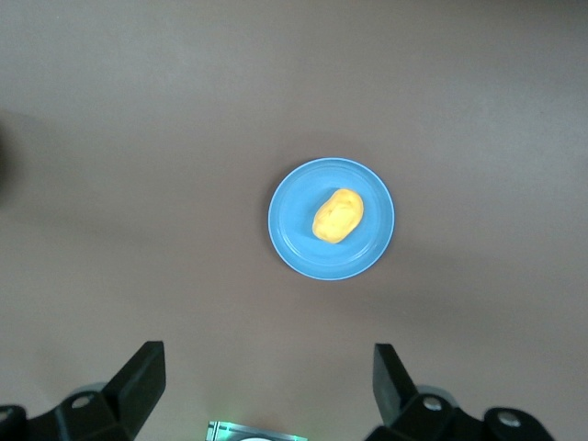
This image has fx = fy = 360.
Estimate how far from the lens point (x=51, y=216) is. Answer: roughly 58.7 centimeters
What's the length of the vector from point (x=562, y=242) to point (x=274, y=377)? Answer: roughly 55.5 centimeters
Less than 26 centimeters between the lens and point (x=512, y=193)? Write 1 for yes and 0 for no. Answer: 0
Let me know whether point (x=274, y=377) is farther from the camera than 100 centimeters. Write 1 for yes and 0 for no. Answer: 0
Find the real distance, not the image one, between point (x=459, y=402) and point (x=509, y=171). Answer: roughly 43.6 centimeters
